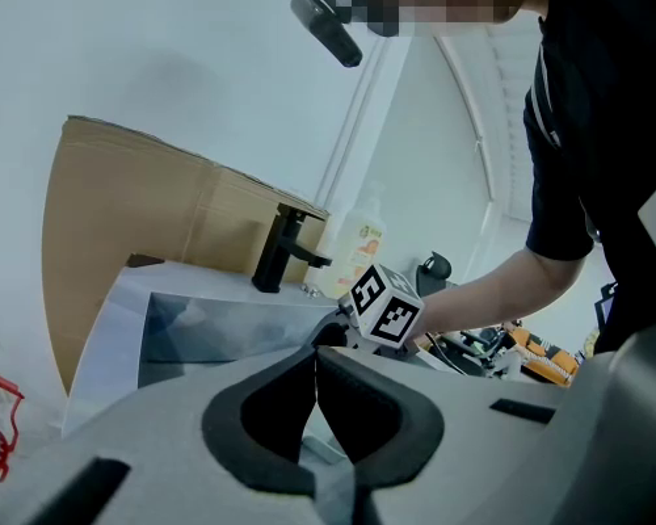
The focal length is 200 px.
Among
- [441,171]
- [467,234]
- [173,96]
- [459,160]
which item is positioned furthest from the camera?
[467,234]

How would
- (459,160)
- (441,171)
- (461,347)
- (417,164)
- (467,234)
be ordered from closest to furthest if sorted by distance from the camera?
(461,347) < (417,164) < (441,171) < (459,160) < (467,234)

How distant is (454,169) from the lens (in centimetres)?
143.4

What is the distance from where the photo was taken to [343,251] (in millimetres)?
464

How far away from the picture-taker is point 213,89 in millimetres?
261

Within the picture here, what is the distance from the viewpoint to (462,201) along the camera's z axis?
1759 millimetres

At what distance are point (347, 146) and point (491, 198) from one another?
3568 mm

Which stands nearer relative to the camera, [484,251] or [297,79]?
[297,79]

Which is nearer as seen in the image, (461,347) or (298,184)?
(298,184)

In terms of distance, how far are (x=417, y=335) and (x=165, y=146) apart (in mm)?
522

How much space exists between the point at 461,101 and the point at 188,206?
211.7 cm

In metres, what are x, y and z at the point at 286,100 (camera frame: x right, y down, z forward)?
(-0.089, -0.367, 0.360)

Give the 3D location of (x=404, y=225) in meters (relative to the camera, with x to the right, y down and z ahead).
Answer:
(0.480, -0.229, 1.183)

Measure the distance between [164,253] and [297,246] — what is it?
260 mm

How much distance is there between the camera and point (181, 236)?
0.316 m

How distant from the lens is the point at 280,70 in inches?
12.51

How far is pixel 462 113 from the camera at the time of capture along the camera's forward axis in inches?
50.66

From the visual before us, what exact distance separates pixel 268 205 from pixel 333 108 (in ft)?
1.064

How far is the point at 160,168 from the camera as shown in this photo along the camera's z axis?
25.3cm

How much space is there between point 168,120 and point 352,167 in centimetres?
45.2

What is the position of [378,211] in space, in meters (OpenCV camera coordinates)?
(0.126, -0.124, 0.472)

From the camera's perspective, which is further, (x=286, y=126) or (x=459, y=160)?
(x=459, y=160)

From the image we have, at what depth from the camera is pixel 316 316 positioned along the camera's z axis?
0.424 m
